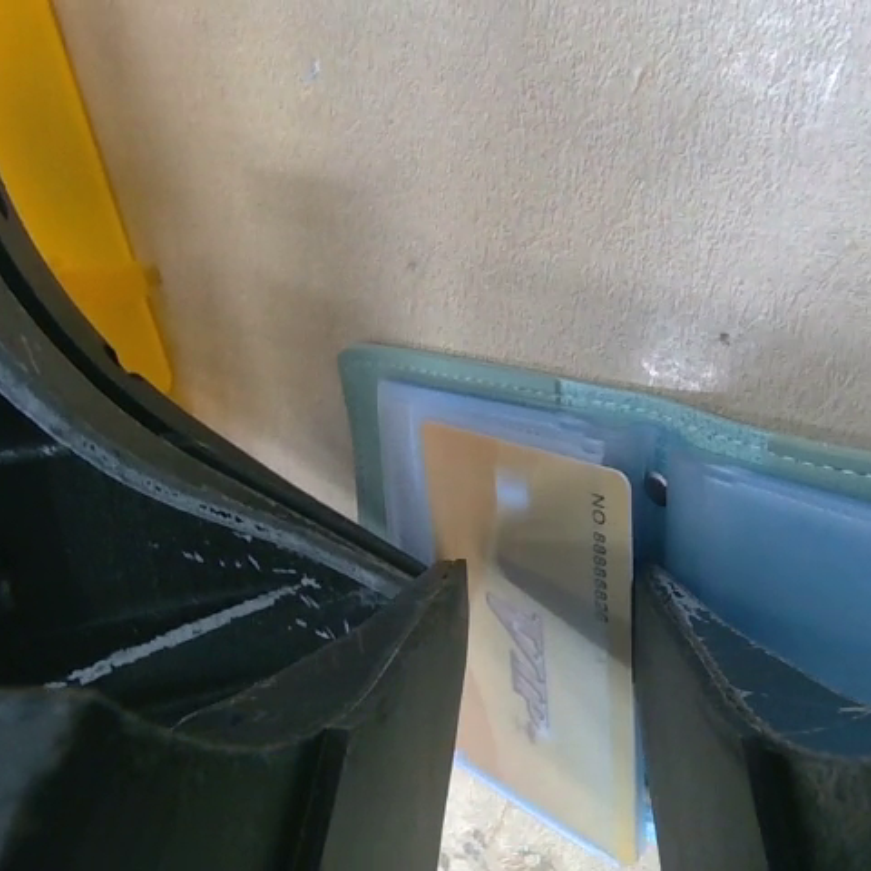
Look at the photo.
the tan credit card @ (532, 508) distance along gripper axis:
1.1 centimeters
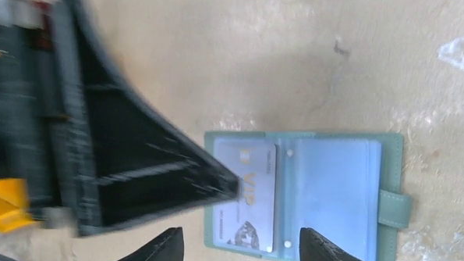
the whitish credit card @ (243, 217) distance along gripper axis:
8.8 centimeters
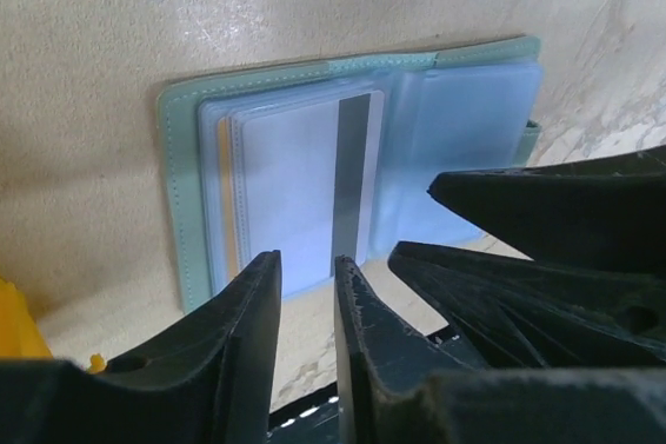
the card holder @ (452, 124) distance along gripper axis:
7.3 centimeters
